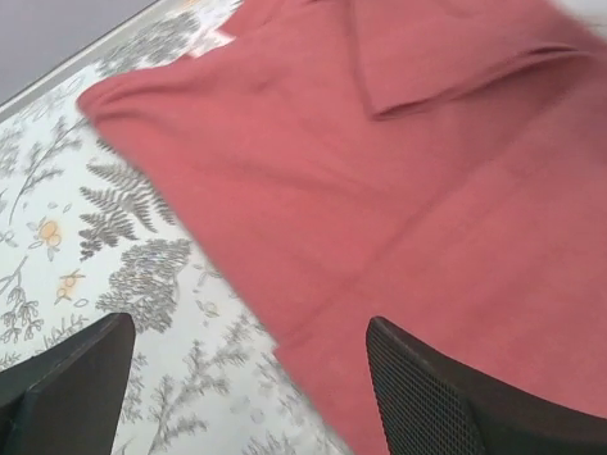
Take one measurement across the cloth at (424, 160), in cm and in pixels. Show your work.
Real span ≈ 25.7 cm
Opposite edges: (246, 300), (587, 32)
Apparent span = sqrt((587 - 246)^2 + (300 - 32)^2) = 434 px
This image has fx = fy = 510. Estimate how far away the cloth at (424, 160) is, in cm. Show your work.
Depth = focal length * real span / apparent span = 510 * 25.7 / 434 = 30.2 cm
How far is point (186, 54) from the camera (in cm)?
35.5
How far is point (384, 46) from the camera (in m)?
0.32
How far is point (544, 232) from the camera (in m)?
0.26
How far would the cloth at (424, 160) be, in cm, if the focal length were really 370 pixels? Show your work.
Depth = focal length * real span / apparent span = 370 * 25.7 / 434 = 21.9 cm
